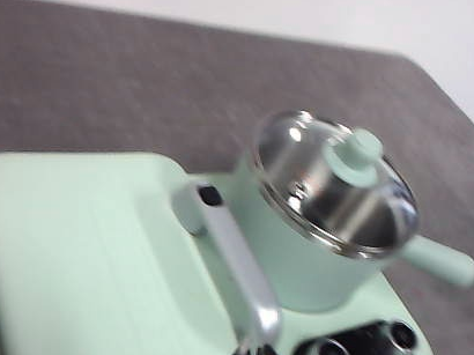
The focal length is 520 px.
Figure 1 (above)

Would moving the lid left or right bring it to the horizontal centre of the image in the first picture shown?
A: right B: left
B
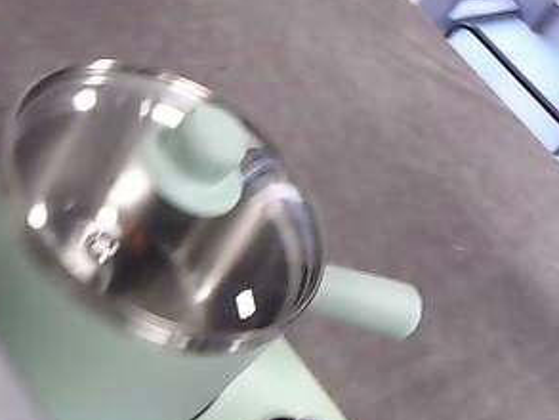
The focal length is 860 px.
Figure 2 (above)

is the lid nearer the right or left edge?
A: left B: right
A
